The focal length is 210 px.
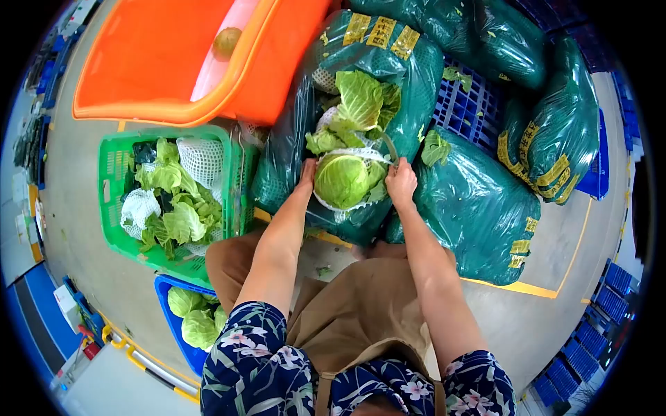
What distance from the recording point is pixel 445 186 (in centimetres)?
53.5

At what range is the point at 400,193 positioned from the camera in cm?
46.5

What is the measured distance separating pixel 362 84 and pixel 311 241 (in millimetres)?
620

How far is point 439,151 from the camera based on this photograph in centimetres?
52.6

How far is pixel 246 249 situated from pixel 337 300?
245mm

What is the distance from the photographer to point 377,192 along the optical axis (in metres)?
0.502

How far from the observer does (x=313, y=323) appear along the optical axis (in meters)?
0.439

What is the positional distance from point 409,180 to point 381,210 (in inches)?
5.01

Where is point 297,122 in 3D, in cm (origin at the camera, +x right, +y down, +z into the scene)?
(-6.8, -22.0, 50.3)

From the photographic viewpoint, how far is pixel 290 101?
1.639ft

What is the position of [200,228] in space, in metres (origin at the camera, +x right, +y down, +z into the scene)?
(-0.419, 0.062, 0.637)

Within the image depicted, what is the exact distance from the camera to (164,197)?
1.911 feet

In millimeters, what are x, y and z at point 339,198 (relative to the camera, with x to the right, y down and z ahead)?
(33, -27, 479)

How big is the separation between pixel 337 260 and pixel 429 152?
0.590 meters

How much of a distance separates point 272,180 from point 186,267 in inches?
16.52

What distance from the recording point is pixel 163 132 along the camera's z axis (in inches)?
18.73

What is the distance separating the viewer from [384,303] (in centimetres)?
44.7

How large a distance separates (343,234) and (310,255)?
1.130ft
